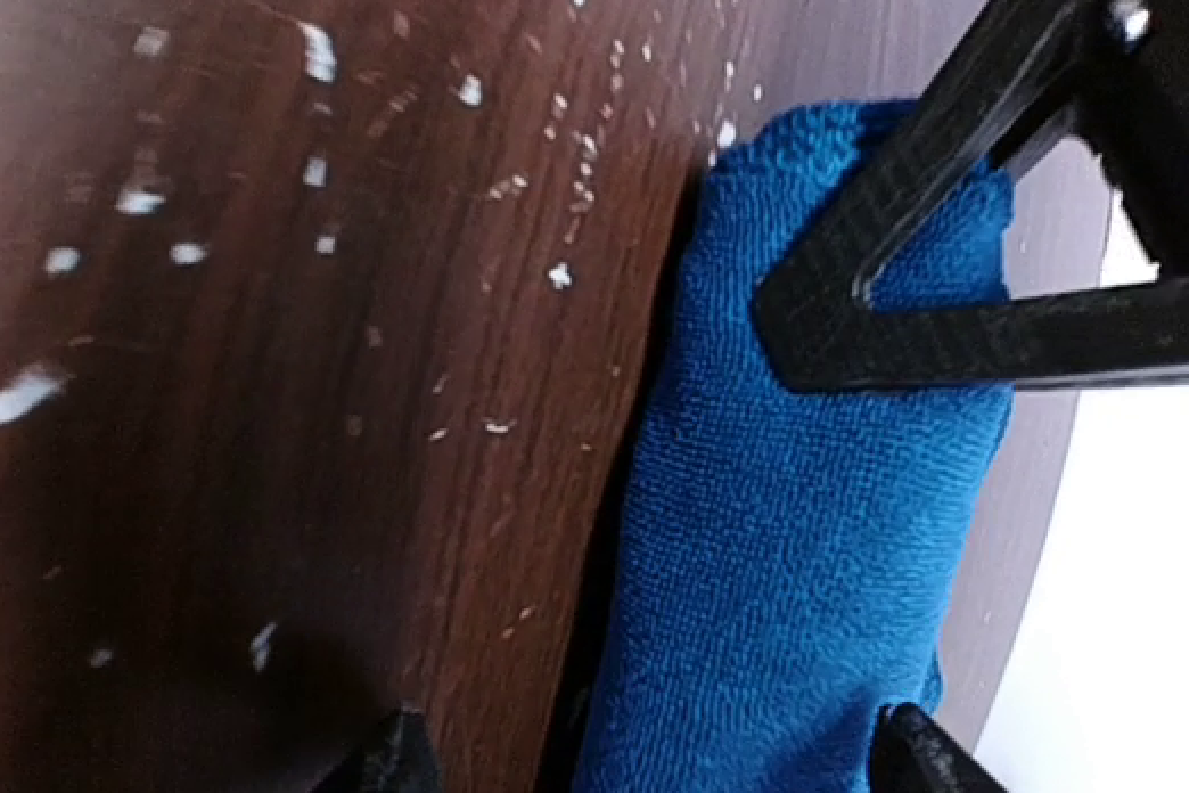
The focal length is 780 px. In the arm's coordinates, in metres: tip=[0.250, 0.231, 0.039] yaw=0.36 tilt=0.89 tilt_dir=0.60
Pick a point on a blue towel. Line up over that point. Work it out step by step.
Blue towel: pixel (793, 536)
Where the gripper would land: (504, 664)
Gap right in the image ≈ 0.025 m
Gap up in the image ≈ 0.024 m
Image right, in the arm's axes = (cos(yaw), sin(yaw)) = (cos(0.36), sin(0.36)) = (0.936, 0.352)
Image up, in the arm's axes = (-sin(yaw), cos(yaw)) = (-0.352, 0.936)
Move = gap right · image right + gap up · image up = 0.025 · (0.936, 0.352) + 0.024 · (-0.352, 0.936) = (0.015, 0.031) m
Target = tip + move = (0.250, 0.231) + (0.015, 0.031) = (0.265, 0.262) m
Length of the move = √(0.015² + 0.031²) = 0.034 m
Lined up before moving (within 0.02 m)? 0.034 ≥ 0.02, so no
